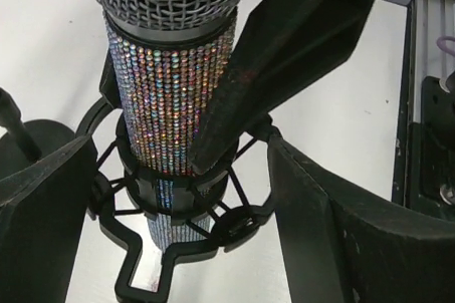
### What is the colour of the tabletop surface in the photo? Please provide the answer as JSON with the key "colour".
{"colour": "white"}

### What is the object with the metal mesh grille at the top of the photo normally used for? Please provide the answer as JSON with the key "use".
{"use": "capturing sound, such as speech or singing, for recording or amplification"}

### Distance of the black shock mount at pixel 175,206 from the gripper fingertips? Roughly is fine.
Around 3 centimetres

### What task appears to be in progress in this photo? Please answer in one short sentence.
A gripper appears to be reaching for or handling a rhinestone-covered microphone held in a shock mount.

